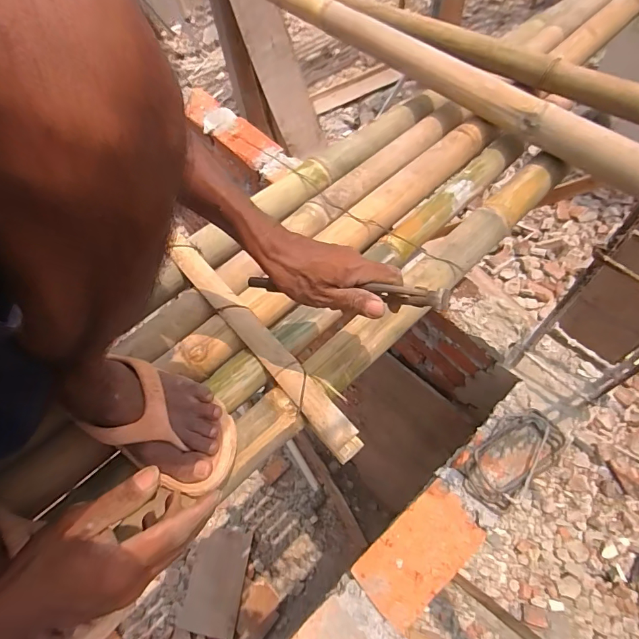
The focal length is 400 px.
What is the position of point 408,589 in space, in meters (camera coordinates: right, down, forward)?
(0.100, 0.306, 0.457)

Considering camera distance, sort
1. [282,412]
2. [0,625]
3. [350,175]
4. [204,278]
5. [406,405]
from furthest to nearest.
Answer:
[406,405] > [350,175] > [204,278] > [282,412] > [0,625]

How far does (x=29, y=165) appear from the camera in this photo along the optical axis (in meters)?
0.147

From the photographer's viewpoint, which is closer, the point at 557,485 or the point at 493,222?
the point at 493,222

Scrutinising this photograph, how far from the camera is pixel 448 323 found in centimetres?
61.1

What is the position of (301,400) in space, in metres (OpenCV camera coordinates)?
(-0.022, 0.099, 0.491)

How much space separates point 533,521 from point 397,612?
82.42 inches

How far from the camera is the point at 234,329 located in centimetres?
55.6

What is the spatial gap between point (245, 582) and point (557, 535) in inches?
63.37

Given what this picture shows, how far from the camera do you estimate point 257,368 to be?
0.536 metres

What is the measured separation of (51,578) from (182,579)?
7.302 ft

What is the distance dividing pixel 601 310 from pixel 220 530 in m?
2.102

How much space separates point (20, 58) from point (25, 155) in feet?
0.101

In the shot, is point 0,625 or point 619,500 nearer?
point 0,625

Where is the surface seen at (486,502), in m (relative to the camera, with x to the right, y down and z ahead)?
(0.202, 0.222, 0.489)

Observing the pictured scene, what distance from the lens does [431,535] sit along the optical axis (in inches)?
19.05

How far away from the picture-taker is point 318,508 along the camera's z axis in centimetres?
217.3

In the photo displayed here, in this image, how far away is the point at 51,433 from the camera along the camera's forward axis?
0.500 m

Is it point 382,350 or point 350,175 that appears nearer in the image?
point 382,350

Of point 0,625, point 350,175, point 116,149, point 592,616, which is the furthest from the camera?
point 592,616

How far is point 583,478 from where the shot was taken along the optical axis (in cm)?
217.9

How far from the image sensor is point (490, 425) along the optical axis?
21.21 inches
